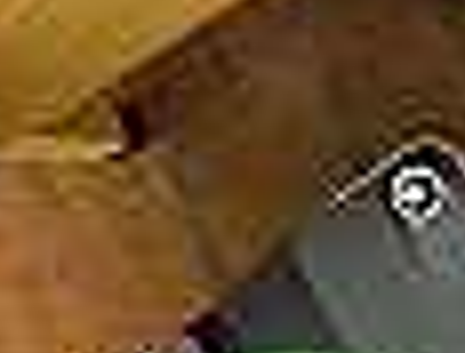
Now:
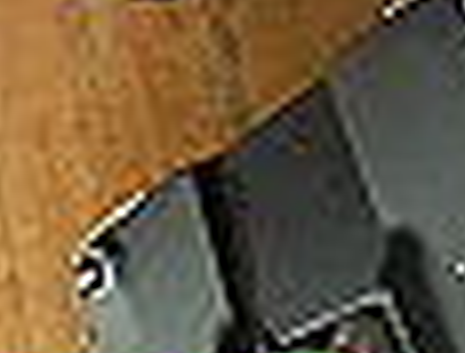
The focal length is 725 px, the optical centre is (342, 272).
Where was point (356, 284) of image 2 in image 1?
out of view
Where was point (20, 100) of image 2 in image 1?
[2, 253]
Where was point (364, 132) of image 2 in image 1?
[332, 299]
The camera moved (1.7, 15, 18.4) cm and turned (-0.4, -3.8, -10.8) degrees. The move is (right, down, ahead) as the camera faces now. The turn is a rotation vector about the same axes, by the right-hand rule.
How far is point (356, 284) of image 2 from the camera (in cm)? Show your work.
In image 1: out of view, so can't triangulate
Depth: about 66.9 cm
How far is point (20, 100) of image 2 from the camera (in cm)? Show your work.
In image 1: (2, 253)
Lens distortion: small
With the camera's turn undone = (2, 253) rotated by (0.4, 3.8, 10.8) degrees = (68, 191)
Shift in y = 191 - 100 = 91 px
Pixels from centre = 191 - 272 = -81 px
Depth = (focal length * move down - pixels from centre * move ahead) / shift = (725 * 15 - (-81) * 18.4) / 91 = (10875 - (-1490.4)) / 91 = 12365.4 / 91 = 135.9 cm
